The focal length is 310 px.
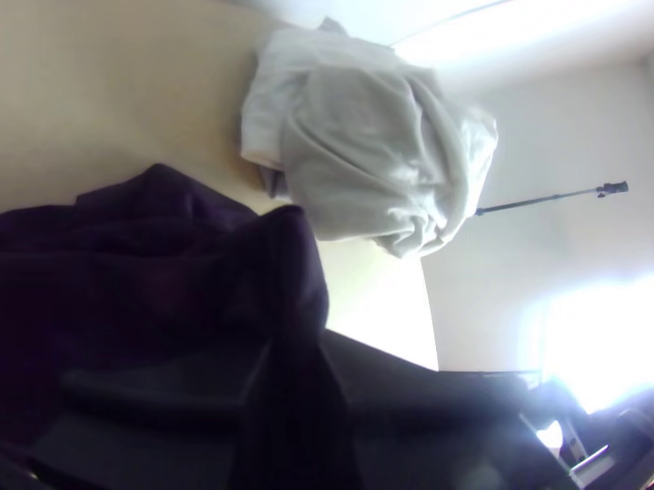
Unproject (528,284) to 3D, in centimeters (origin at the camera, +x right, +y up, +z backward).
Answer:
(100.2, -18.6, -131.1)

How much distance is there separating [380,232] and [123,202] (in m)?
0.187

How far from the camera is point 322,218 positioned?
0.819 ft

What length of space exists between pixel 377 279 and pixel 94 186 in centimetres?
35.6

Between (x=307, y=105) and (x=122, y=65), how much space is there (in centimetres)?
16.3

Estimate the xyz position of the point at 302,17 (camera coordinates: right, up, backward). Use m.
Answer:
(-0.036, 0.454, -0.503)

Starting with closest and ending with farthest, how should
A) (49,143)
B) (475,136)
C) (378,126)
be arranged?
(49,143), (378,126), (475,136)

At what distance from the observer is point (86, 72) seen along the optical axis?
0.534 feet

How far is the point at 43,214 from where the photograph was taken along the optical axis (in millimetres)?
133

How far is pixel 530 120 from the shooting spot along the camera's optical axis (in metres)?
1.215

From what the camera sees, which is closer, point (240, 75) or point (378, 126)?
point (378, 126)

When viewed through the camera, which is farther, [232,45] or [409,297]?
[409,297]

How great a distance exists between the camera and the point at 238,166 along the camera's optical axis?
0.273 meters

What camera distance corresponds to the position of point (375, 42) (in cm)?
71.2

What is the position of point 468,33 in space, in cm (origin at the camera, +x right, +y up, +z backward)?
(43.4, 61.7, -69.7)

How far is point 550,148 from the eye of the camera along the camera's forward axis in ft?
3.833

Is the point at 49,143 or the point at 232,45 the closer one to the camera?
the point at 49,143

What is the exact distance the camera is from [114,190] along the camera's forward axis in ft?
0.567

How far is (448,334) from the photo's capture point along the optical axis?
1.685 meters

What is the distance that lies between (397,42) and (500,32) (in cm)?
35.7

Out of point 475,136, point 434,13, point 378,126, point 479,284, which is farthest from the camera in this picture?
point 479,284

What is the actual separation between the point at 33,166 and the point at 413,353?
21.65 inches

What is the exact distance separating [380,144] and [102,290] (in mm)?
217
